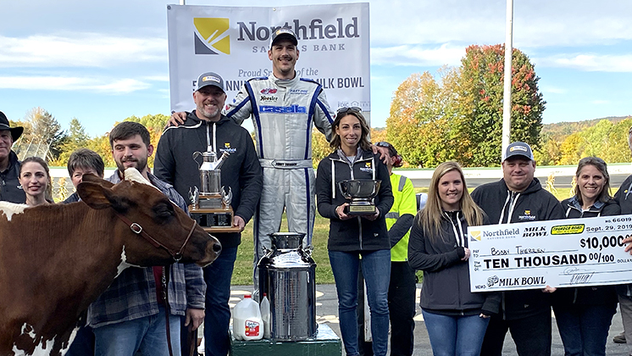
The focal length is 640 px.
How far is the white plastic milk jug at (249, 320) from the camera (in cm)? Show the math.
Edges: (247, 294), (247, 340)
Actual size ≈ 34.9 cm
Apparent size = 340 − 294 = 46 px
Depth = focal length × actual size ÷ apparent size = 640 × 34.9 ÷ 46 = 485.6 cm
